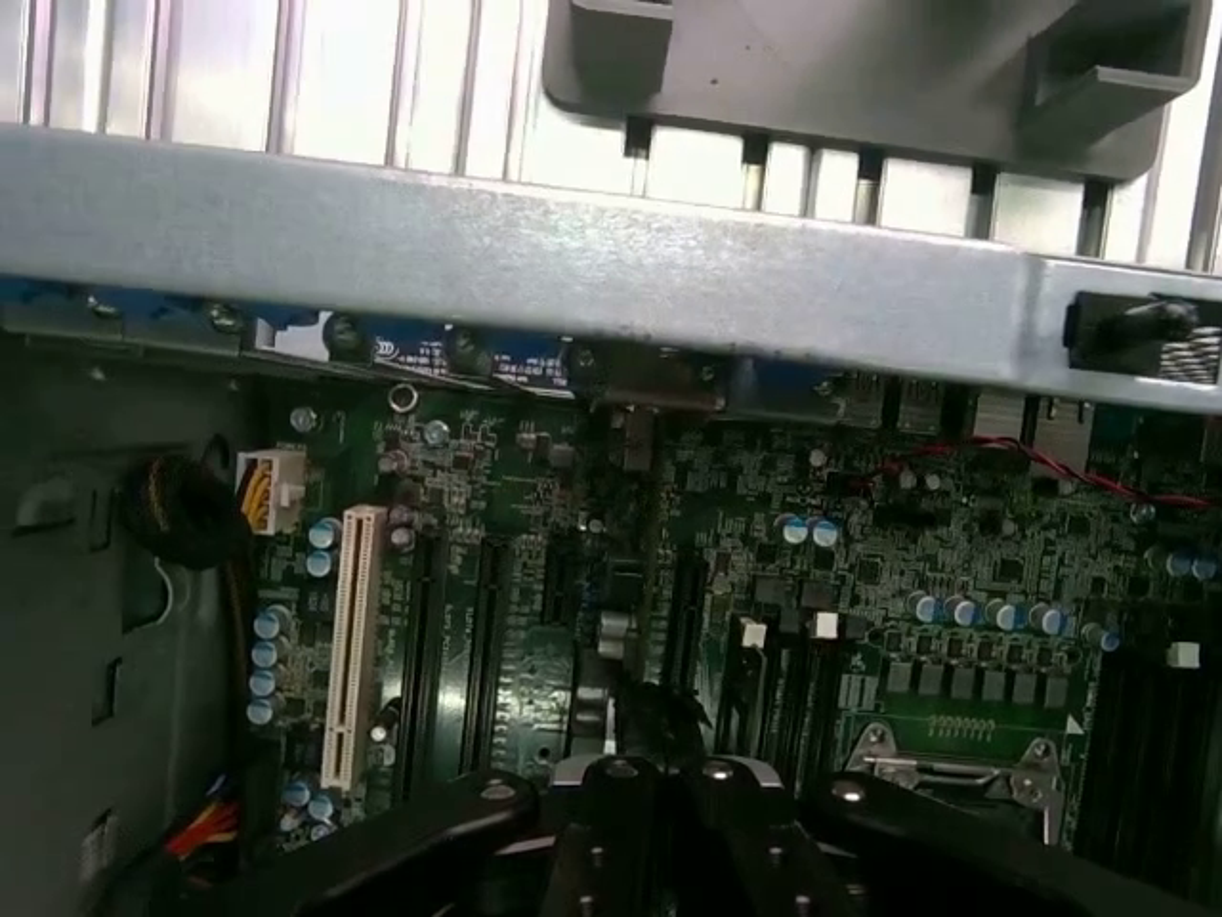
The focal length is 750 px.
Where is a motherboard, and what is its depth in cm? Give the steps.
Pixel: (898, 600)
Edge pixels: (258, 617), (1192, 617)
Apparent size = 1192 - 258 = 934 px
Real size ≈ 29.9 cm
Distance = focal length · real size / apparent size = 750 · 29.9 / 934 = 24.0 cm
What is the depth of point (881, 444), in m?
0.24
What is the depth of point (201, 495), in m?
0.19
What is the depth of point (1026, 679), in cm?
23.8
